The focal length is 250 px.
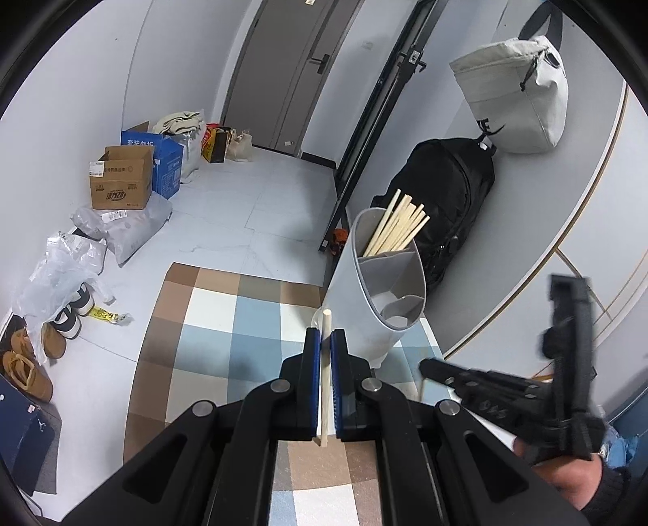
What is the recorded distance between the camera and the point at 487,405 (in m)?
0.108

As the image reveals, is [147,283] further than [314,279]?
No

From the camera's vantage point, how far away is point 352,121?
6.605ft

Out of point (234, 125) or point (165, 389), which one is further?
point (234, 125)

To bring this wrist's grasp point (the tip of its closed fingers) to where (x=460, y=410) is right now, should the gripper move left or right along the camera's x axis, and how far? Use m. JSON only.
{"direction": "right", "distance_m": 0.042}

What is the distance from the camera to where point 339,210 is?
1078 mm

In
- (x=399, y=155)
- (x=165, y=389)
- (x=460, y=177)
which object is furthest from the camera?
(x=399, y=155)

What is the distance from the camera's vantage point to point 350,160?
201.1 cm

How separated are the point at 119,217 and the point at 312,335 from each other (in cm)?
101.4

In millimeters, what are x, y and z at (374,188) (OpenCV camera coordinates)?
(252, -433, 1166)

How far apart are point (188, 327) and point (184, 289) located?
0.206 ft

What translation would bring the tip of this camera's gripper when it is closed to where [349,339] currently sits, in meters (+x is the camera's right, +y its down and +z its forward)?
(0.029, 0.035, 0.136)

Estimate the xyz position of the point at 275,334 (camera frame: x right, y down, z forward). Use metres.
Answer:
(-0.062, 0.076, 0.310)

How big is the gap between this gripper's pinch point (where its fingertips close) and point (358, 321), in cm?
12.1

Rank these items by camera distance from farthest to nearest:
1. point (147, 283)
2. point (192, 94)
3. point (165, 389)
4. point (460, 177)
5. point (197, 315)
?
1. point (192, 94)
2. point (147, 283)
3. point (460, 177)
4. point (197, 315)
5. point (165, 389)

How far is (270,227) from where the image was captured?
1.227 meters

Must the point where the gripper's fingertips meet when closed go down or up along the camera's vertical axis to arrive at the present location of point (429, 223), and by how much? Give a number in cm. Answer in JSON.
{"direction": "up", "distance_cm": 13.4}

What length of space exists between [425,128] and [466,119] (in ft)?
0.864

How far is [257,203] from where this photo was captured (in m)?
1.357

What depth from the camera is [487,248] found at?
430 millimetres

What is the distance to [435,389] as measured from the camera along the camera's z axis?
32.0cm

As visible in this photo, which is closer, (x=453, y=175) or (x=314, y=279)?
(x=453, y=175)

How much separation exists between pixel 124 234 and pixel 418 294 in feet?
3.120

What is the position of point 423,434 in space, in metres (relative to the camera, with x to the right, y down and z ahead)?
(0.031, 0.049, 0.061)

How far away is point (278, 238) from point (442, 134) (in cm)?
85.4

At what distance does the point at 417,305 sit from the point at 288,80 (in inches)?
92.51

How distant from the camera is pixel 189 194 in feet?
3.904
